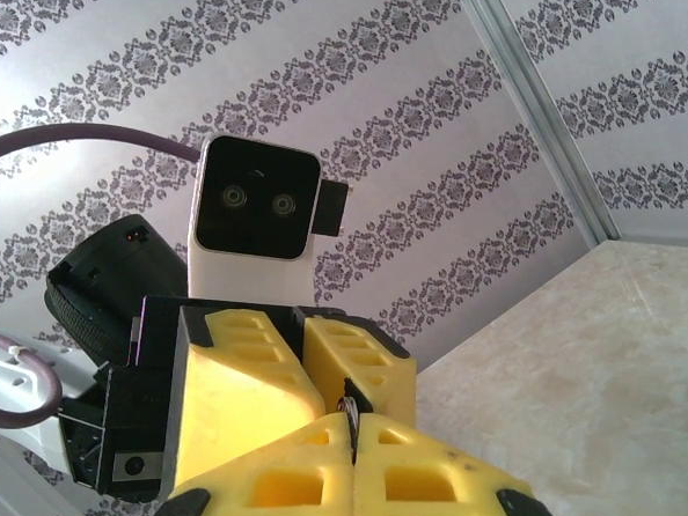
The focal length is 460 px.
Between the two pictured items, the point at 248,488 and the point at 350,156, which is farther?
the point at 350,156

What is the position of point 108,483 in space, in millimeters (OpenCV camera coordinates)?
(-78, 75, 150)

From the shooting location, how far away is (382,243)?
73.9 cm

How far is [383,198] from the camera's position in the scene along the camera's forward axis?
2.400 ft

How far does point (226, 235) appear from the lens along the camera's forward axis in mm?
170

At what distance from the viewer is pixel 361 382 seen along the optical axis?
0.354 feet

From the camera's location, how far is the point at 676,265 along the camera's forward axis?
568mm

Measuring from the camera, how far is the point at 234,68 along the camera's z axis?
2.218 feet

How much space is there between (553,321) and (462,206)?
23.6 cm

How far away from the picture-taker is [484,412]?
21.13 inches

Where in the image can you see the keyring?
[350,414]

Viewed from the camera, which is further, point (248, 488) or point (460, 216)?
point (460, 216)

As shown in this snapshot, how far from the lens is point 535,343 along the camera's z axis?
602mm

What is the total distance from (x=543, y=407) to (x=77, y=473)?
43.5 cm

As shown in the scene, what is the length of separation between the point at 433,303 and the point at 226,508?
0.723m

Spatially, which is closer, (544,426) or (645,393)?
(645,393)

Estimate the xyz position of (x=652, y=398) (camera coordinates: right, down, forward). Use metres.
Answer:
(0.287, 0.131, 0.411)

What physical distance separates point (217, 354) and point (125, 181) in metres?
0.648
